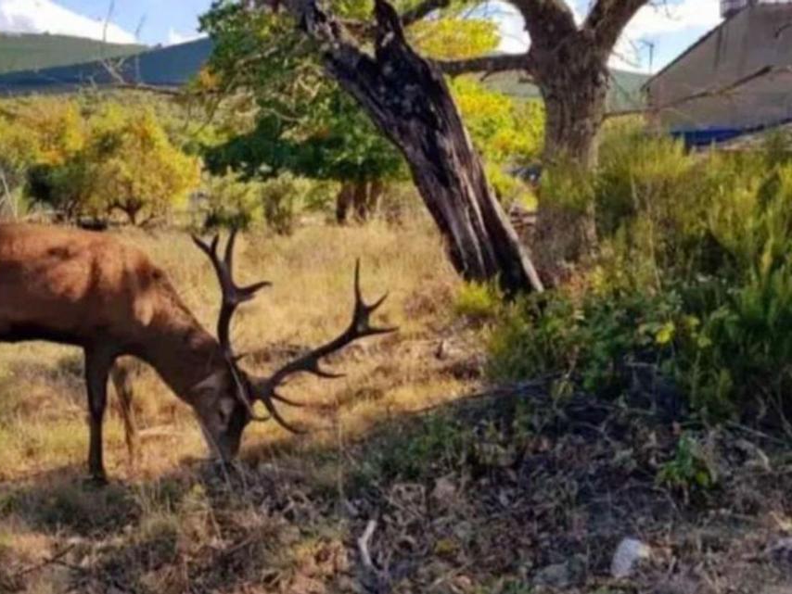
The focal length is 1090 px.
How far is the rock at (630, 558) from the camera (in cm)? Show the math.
Edges: (611, 575), (646, 543)
Physical size: about 17.4 cm
Apparent size = sqrt((646 - 611)^2 + (575 - 543)^2) = 47 px
Distance from the camera = focal length * physical size / apparent size = 1090 * 17.4 / 47 = 403.5 cm
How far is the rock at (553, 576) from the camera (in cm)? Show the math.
Edges: (533, 578), (572, 573)
Physical size: about 14.5 cm
Apparent size = sqrt((572 - 533)^2 + (578 - 573)^2) = 39 px
Distance from the camera = focal length * physical size / apparent size = 1090 * 14.5 / 39 = 405.3 cm
